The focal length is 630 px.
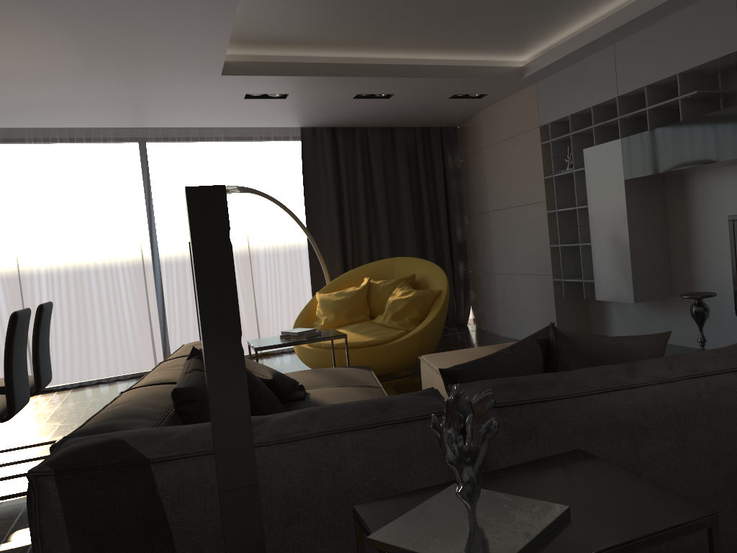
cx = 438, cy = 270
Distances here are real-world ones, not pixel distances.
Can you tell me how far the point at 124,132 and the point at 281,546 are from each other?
20.2 feet

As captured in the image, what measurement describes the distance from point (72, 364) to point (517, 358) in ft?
19.0

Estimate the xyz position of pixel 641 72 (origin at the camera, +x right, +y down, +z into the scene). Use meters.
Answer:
(1.48, -1.43, 4.59)

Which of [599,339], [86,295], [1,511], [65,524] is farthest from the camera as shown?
[86,295]

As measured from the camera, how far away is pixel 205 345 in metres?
1.19

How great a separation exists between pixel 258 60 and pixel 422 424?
160 inches

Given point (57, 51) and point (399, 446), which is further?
point (57, 51)

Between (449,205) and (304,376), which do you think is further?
(449,205)

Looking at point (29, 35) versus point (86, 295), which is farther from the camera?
point (86, 295)

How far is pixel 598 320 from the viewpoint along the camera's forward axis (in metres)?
6.02

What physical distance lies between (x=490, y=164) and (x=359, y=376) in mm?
3908

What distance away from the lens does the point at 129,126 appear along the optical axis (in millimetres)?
6098

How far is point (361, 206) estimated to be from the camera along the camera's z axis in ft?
24.2

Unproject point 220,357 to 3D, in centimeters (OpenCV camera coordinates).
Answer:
(-41, 17, 120)

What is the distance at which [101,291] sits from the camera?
6417 millimetres

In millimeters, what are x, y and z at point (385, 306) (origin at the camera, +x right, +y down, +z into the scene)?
(-475, 326, 5701)

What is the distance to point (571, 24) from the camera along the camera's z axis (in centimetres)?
488

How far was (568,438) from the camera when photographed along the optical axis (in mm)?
1738

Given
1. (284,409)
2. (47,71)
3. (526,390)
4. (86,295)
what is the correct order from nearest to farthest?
(526,390) < (284,409) < (47,71) < (86,295)

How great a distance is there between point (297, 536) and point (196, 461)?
309 millimetres

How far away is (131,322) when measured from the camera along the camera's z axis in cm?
654

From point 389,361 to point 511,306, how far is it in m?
2.09

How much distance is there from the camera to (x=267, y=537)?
5.07 feet
